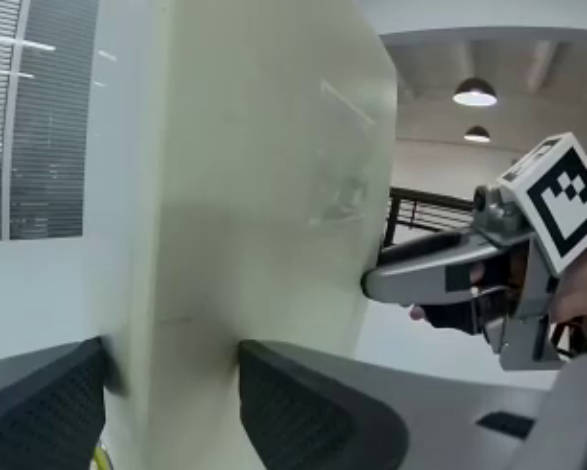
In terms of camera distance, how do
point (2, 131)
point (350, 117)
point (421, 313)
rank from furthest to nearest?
point (2, 131), point (421, 313), point (350, 117)

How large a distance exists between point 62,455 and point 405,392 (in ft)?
0.287

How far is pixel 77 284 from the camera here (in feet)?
1.246

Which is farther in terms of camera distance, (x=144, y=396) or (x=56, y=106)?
(x=56, y=106)

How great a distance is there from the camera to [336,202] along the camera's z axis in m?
0.143

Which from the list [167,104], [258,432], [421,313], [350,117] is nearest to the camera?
[167,104]

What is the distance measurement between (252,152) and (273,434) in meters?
0.087

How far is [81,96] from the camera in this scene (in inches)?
32.70

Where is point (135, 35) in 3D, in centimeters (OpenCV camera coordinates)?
(-3.7, -5.3, 5.7)

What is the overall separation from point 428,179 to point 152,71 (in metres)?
5.046

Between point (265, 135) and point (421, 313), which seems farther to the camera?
point (421, 313)

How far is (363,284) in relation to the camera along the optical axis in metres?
0.201

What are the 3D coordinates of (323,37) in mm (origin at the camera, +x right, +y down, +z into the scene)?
(18, -82, 112)

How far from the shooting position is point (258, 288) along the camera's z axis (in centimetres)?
10.6

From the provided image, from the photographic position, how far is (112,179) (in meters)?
0.069

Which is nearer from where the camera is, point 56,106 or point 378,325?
point 378,325

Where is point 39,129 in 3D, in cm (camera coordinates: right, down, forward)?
(-89.2, -38.6, 72.3)

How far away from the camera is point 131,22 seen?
5.8cm

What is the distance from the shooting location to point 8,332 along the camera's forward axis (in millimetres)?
218

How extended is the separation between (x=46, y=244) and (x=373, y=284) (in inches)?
25.58

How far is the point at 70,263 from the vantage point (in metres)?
0.439

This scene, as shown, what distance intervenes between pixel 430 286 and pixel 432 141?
4863mm
